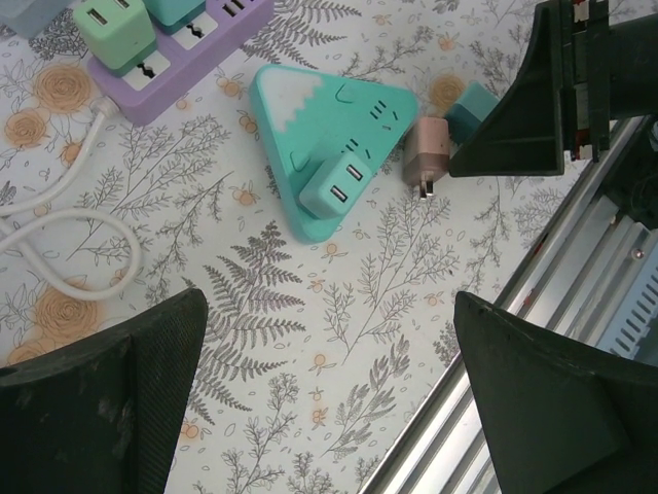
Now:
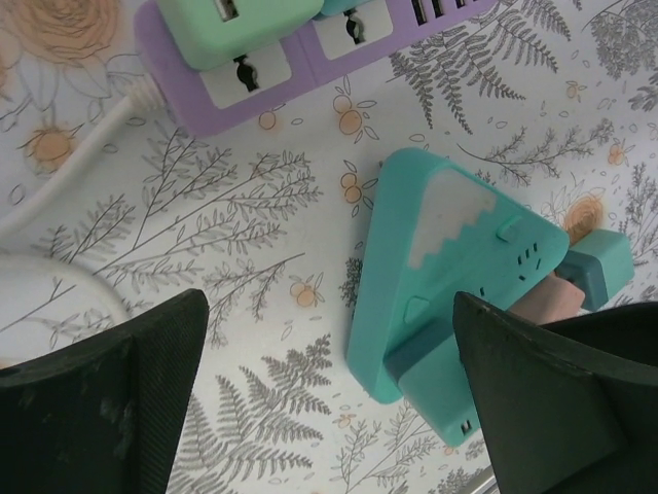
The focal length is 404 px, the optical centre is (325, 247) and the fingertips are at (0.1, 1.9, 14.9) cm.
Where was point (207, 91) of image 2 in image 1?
[129, 85]
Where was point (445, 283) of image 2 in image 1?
[314, 138]
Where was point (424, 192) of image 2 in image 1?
[263, 86]
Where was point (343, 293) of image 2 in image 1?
[272, 190]
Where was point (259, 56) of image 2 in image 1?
[150, 60]
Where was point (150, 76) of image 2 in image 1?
[107, 96]
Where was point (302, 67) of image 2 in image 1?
[175, 58]
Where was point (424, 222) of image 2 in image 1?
[271, 102]
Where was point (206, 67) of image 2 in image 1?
[118, 66]
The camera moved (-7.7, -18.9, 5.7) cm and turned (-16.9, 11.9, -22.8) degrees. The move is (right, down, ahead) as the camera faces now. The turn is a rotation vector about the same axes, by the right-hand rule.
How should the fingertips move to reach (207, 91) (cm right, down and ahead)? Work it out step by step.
Match in image 1: (129, 85)
Lens distortion: small
Without the rotation = (129, 85) rotated by (16.9, -11.9, 22.8) degrees = (91, -229)
Shift in y = -229 - 91 = -320 px
Pixels from centre = -229 - 247 = -476 px
Depth = (focal length * move down - pixels from centre * move ahead) / shift = (404 * (-18.9) - (-476) * 5.7) / (-320) = (-7635.6 - (-2713.2)) / (-320) = -4922.4 / (-320) = 15.4 cm
Right of the camera = (x - centre x) * depth / focal length = (207 - 325) * 15.4 / 404 = -4.5 cm
Down from the camera = (y - centre y) * depth / focal length = (91 - 247) * 15.4 / 404 = -5.9 cm
From the fingertips = (right, down, depth) - fingertips = (-4.5, -5.9, 15.4) - (0.1, 1.9, 14.9) = (-4.6, -7.8, 0.5) cm
Between the fingers? no
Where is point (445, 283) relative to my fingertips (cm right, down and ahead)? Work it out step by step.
Match in image 1: (314, 138)
Lens distortion: small
Without the rotation = (314, 138) rotated by (16.9, -11.9, 22.8) degrees = (299, -19)
Shift in y = -19 - 283 = -302 px
Pixels from centre = -19 - 247 = -266 px
Depth = (focal length * move down - pixels from centre * move ahead) / shift = (404 * (-18.9) - (-266) * 5.7) / (-302) = (-7635.6 - (-1516.2)) / (-302) = -6119.4 / (-302) = 20.3 cm
Right of the camera = (x - centre x) * depth / focal length = (445 - 325) * 20.3 / 404 = 6.0 cm
Down from the camera = (y - centre y) * depth / focal length = (283 - 247) * 20.3 / 404 = 1.8 cm
From the fingertips = (right, down, depth) - fingertips = (6.0, 1.8, 20.3) - (0.1, 1.9, 14.9) = (5.9, -0.1, 5.4) cm
Between the fingers? no
